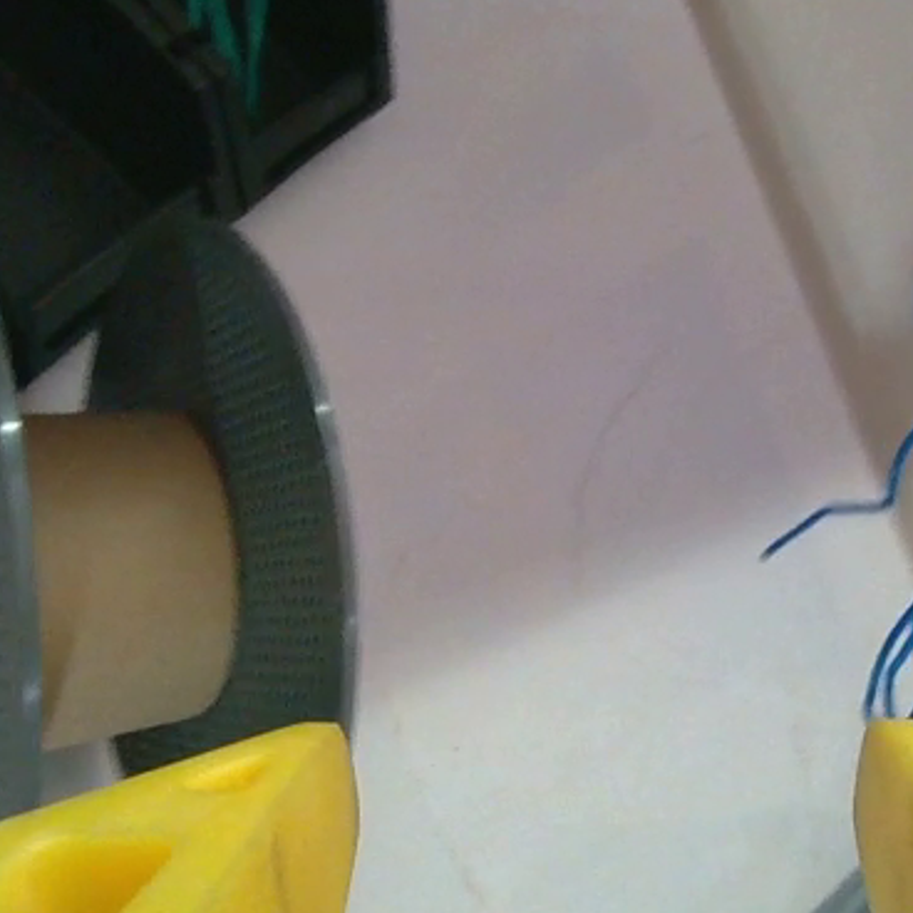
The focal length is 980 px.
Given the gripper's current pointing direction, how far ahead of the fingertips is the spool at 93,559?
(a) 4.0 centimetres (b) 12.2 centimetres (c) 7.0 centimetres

b

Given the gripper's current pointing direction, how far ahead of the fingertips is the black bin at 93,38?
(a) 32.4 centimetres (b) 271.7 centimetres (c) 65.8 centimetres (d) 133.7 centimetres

a

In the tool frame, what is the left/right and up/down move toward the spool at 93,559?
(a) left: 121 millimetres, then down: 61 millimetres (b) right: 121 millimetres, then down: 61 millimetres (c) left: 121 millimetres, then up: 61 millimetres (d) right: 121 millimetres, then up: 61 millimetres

a

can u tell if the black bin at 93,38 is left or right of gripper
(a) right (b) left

b

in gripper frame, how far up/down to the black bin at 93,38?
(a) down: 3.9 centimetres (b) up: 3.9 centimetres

b

